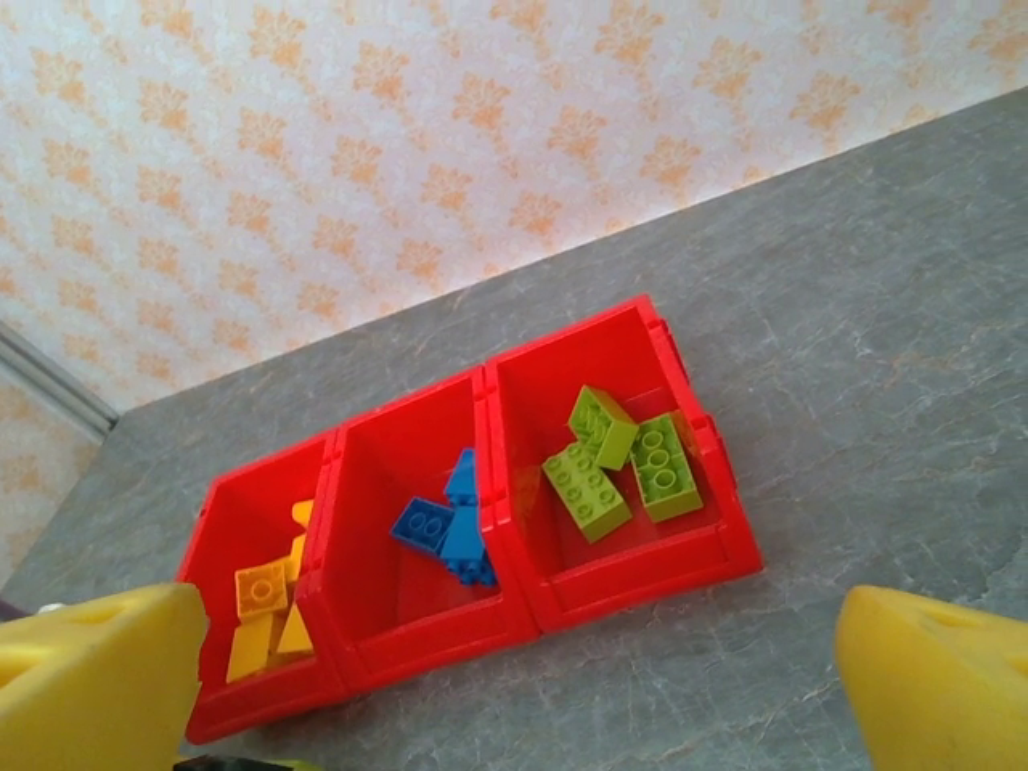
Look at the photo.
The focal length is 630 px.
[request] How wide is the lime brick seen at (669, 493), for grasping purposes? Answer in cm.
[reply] 3.1
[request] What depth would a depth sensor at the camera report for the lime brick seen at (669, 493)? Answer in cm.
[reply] 36.7
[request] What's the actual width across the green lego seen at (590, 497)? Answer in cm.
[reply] 3.1
